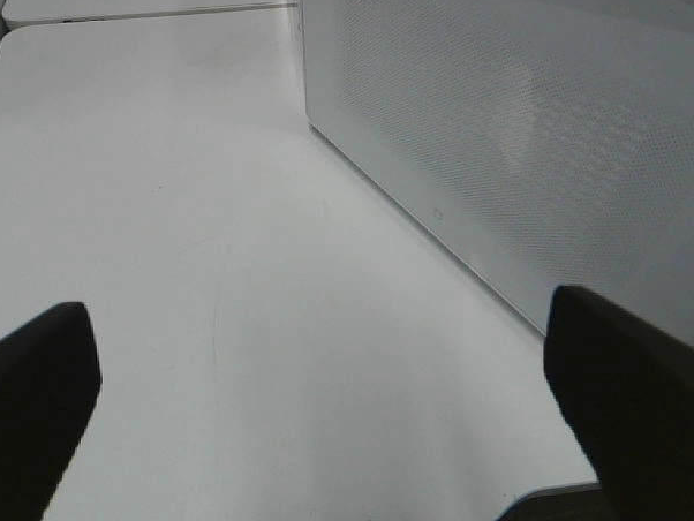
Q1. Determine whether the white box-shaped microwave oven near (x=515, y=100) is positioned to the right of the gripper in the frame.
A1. Yes.

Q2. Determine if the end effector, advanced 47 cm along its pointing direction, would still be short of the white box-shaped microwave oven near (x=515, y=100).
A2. No.

